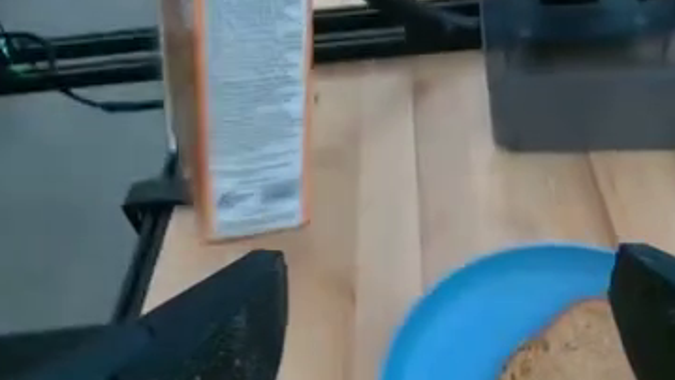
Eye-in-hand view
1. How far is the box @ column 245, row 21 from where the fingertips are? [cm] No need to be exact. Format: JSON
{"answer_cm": 27}
